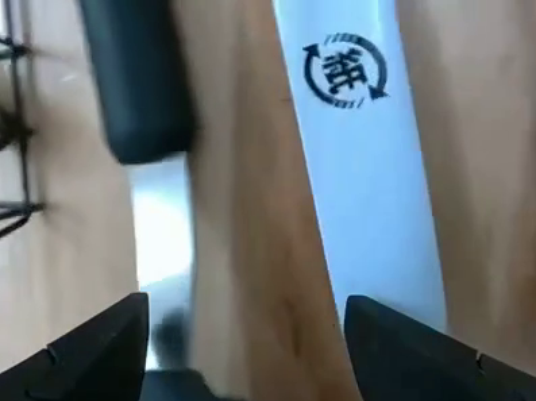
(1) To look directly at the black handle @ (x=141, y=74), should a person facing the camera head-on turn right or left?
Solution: right
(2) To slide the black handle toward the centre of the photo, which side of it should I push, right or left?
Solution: left
